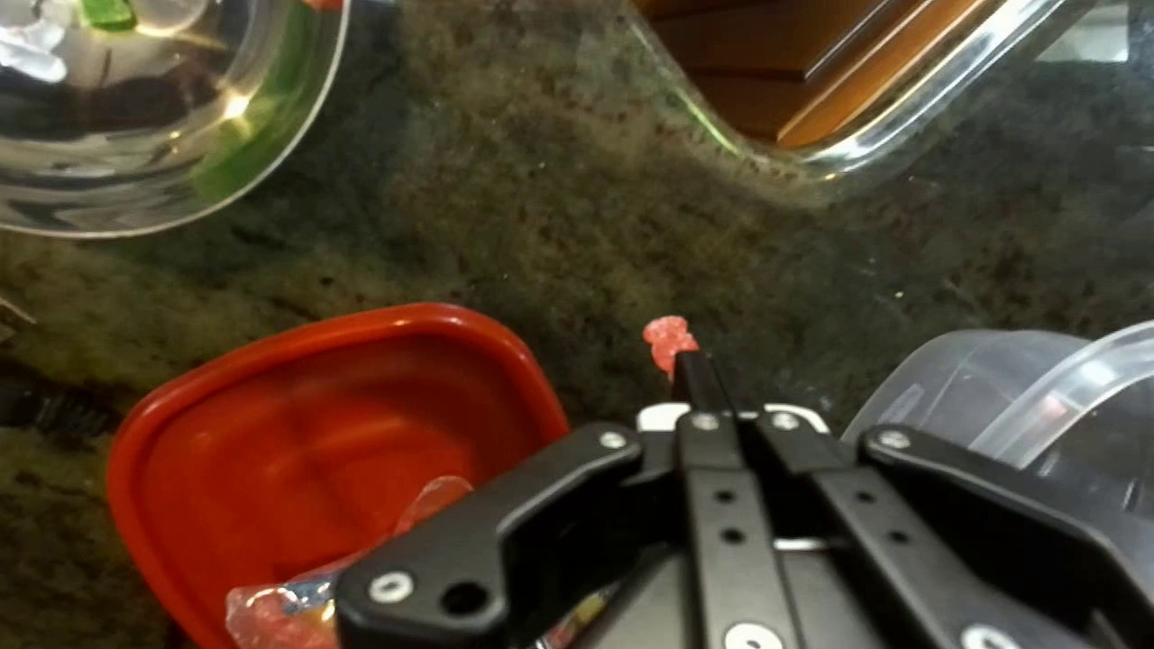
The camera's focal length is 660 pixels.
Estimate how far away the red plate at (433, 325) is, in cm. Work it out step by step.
Actual span ≈ 14.9 cm
Opposite edges: (132, 558), (497, 322)
Span in the image = √((497 - 132)² + (558 - 322)²) = 435 px
Distance = focal length × actual span / span in the image = 660 × 14.9 / 435 = 22.6 cm
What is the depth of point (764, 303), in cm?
25.8
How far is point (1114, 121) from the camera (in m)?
0.259
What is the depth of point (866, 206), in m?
0.252
